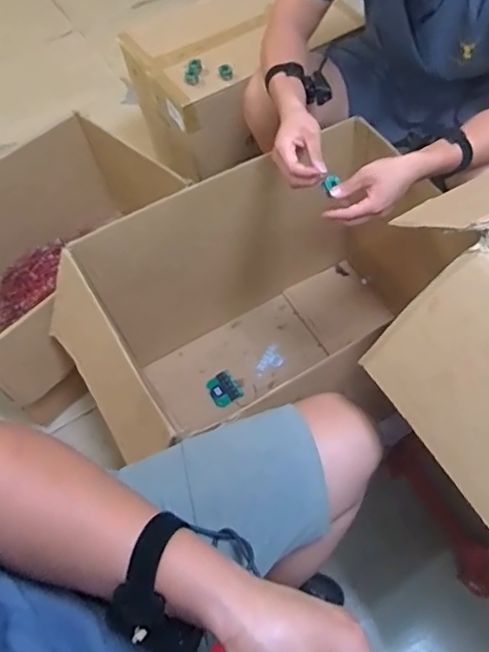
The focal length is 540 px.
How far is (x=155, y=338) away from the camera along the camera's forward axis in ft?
4.633

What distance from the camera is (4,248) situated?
159.5 centimetres

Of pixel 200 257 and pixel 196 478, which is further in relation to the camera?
pixel 200 257

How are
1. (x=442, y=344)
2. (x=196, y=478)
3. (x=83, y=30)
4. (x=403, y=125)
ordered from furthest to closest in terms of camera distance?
(x=83, y=30) > (x=403, y=125) > (x=196, y=478) > (x=442, y=344)

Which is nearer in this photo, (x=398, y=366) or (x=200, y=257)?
(x=398, y=366)

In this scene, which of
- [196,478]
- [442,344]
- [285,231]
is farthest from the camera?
[285,231]

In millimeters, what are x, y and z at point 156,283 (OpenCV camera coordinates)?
(-195, -95, 1268)

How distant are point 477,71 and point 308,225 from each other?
1.719 ft

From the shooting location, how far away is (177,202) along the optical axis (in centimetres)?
110.5

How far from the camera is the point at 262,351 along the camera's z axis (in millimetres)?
1456

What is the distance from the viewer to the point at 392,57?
1156 millimetres

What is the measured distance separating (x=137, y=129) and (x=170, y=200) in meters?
1.202

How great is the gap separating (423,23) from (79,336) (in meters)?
0.920

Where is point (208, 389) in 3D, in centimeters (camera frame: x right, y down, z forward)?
(-8.7, 16.4, 139.5)

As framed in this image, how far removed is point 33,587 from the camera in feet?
1.412

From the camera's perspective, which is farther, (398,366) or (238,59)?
(238,59)

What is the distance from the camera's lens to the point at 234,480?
57.8 centimetres

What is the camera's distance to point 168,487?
59.5 centimetres

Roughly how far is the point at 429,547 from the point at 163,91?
1.244m

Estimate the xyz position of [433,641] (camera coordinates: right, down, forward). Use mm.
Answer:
(391, 652, 1052)

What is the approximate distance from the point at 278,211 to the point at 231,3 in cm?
68.3

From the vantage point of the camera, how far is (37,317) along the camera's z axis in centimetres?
114.7

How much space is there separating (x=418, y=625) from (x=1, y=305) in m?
1.340
